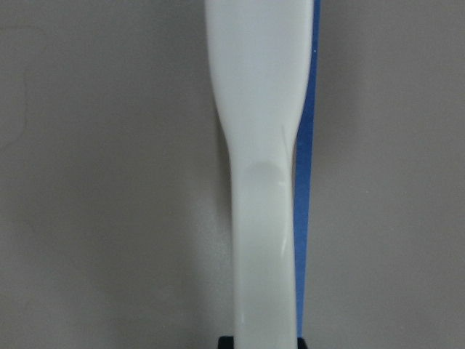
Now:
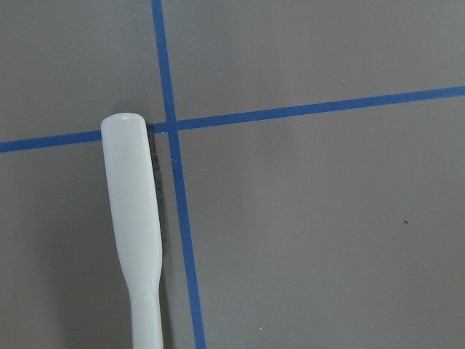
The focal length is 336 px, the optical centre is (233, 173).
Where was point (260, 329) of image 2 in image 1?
[390, 230]
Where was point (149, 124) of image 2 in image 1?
out of view
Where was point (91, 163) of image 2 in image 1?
out of view
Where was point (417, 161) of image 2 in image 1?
out of view
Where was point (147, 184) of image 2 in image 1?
out of view
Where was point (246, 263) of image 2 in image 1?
[394, 130]
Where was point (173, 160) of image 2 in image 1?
out of view
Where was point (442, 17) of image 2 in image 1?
out of view
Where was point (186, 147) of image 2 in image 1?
out of view
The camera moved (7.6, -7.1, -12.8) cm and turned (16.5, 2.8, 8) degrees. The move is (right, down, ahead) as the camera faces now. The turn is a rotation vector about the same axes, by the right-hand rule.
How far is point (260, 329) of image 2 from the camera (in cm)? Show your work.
In image 1: (390, 230)
Lens distortion: small
With the camera's turn undone = (390, 230) rotated by (-16.5, -2.8, -8) degrees = (397, 311)
Parallax in x = 397 - 260 = 137 px
Pixels from centre = 397 - 233 = 164 px
Depth = (focal length × move right - pixels from centre × move ahead) / parallax = (336 × 7.6 - 164 × (-12.8)) / 137 = (2553.6 - (-2099.2)) / 137 = 4652.8 / 137 = 34.0 cm
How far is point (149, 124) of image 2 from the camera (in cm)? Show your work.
In image 1: out of view, so can't triangulate
Depth by eye ≈ 33.9 cm
